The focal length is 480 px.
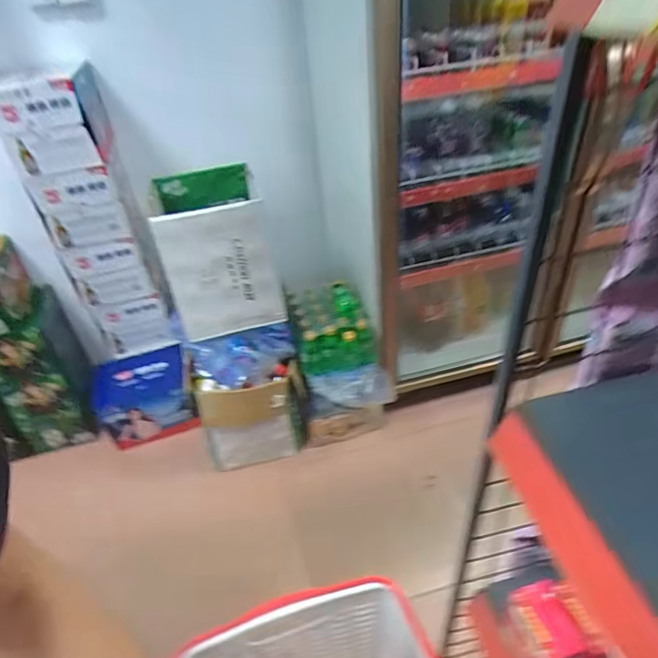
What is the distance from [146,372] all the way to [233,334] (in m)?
0.581

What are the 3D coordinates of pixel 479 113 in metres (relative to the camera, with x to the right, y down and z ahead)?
(0.393, -0.563, 1.248)

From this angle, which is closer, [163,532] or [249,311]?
[249,311]

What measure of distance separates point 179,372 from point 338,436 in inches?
24.62

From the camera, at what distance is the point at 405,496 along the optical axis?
4.797 ft

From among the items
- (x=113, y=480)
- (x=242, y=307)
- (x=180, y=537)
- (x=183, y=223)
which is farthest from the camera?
(x=113, y=480)

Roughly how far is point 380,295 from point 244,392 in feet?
1.872

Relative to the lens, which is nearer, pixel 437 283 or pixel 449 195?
pixel 449 195

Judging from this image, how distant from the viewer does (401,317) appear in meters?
1.631

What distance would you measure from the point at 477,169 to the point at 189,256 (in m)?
0.857

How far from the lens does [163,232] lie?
3.971 feet

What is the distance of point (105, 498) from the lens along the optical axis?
163.0 centimetres

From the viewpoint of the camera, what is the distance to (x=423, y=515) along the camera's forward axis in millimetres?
1392

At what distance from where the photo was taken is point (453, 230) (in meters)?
1.493

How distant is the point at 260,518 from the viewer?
1521mm

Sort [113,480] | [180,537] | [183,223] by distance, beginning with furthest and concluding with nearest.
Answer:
[113,480] → [180,537] → [183,223]

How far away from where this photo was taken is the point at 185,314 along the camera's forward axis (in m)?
1.337

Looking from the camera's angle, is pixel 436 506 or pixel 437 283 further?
pixel 437 283

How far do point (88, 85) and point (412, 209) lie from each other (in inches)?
48.56

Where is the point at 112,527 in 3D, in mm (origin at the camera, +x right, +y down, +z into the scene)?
(-699, 641, 1540)

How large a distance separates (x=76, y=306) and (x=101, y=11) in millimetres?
964

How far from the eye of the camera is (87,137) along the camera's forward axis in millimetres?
1452

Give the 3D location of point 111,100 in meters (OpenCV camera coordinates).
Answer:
(-0.766, -0.802, 1.678)
